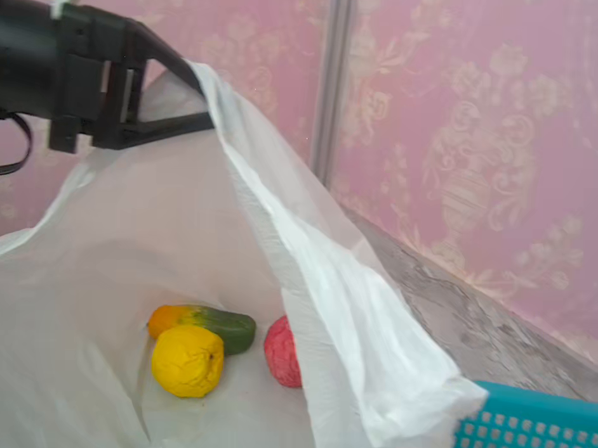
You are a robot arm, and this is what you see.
I'm curious, is the yellow fruit @ x=188, y=353 wider than 4 centimetres? Write 1 for yes and 0 for no. -> 1
Would the yellow fruit @ x=188, y=353 have to shift to the right or to the left to be centred horizontally in the shot? -> right
